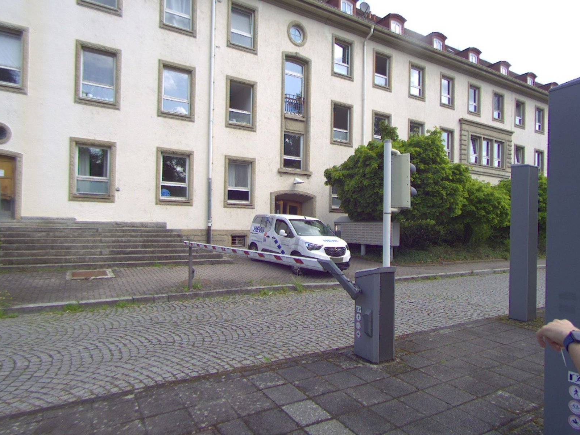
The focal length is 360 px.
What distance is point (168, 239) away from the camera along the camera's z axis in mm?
12376

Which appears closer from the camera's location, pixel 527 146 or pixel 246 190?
pixel 246 190

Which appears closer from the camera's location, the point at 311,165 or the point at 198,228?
the point at 198,228

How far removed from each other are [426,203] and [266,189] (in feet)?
23.4

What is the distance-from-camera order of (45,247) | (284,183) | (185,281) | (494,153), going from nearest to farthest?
(185,281) → (45,247) → (284,183) → (494,153)

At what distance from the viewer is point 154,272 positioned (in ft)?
31.7

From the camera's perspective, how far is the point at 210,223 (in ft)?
51.2

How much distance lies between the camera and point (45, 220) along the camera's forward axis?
39.8 ft

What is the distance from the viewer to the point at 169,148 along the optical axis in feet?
48.2

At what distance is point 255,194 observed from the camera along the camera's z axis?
661 inches

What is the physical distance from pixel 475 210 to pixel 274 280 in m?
11.3

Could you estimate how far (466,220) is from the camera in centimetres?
1699

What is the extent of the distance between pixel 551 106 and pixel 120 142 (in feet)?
46.7

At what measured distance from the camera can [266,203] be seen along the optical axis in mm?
17081

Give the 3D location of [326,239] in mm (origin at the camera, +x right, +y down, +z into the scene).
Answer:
(1078, 648, 10835)

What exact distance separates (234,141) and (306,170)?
4.00 m

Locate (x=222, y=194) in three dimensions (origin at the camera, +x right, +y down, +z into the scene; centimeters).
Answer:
(-305, -100, 1589)

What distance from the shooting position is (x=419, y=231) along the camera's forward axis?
67.9 feet

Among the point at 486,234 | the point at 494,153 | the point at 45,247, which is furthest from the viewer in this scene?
the point at 494,153

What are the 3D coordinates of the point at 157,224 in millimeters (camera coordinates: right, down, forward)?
(-5407, 270, 14411)

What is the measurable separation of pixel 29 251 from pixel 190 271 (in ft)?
14.9

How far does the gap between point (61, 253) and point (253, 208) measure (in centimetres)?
837

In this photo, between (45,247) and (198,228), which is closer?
(45,247)
